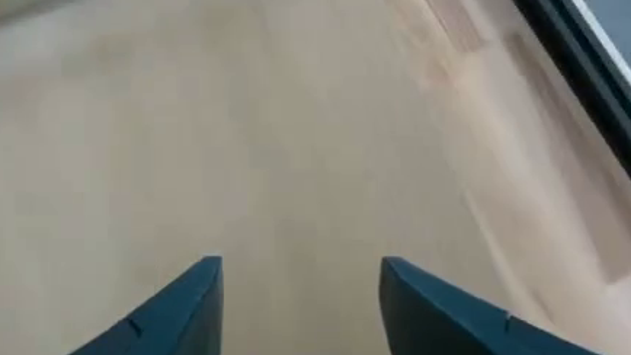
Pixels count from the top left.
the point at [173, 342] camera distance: 62 millimeters.
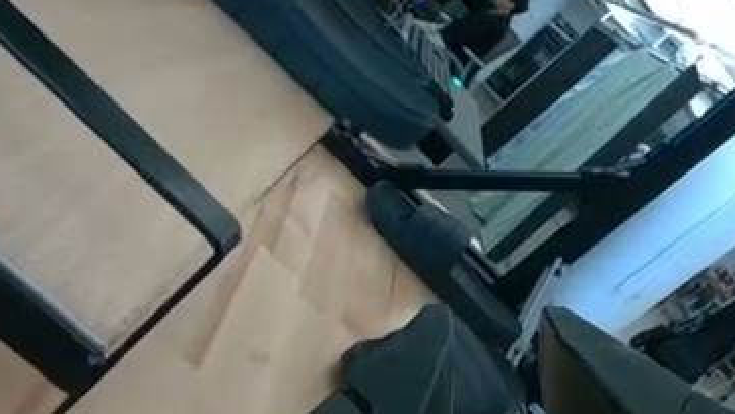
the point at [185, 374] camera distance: 362 millimeters.
